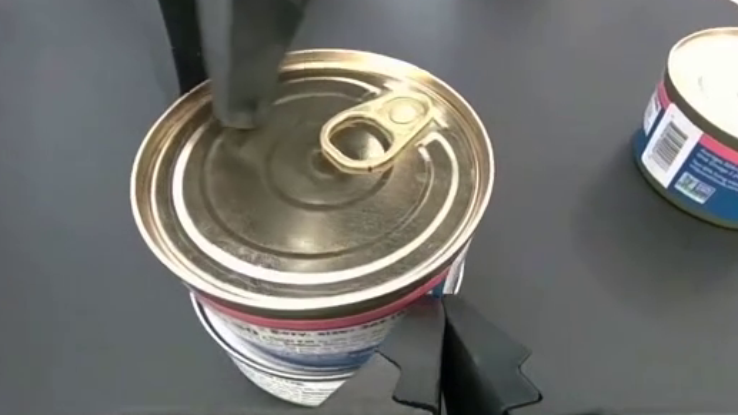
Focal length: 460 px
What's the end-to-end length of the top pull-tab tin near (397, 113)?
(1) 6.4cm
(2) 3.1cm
2
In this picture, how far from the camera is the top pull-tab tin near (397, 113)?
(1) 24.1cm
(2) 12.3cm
2
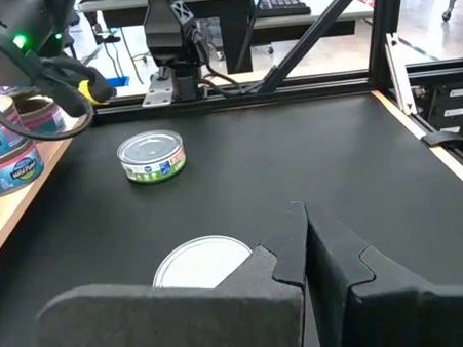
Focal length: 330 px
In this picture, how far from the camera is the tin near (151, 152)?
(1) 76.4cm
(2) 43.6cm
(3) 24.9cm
2
